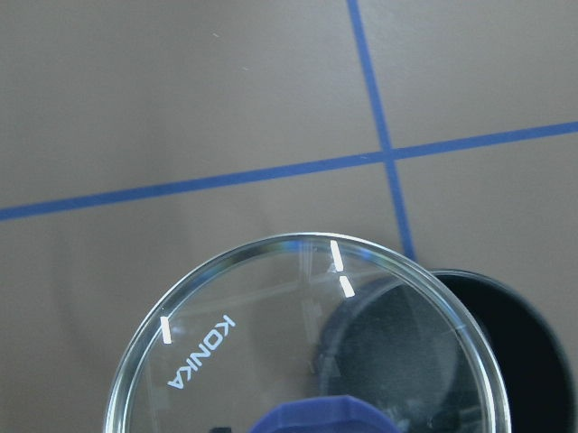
In this image, the depth of the spot at pixel (x=574, y=291) is roughly 375 millimeters.
In this image, the depth of the spot at pixel (x=561, y=110) is roughly 391 millimeters.
In this image, the depth of the spot at pixel (x=435, y=232) is roughly 373 millimeters.
In this image, the depth of the spot at pixel (x=548, y=121) is roughly 389 millimeters.
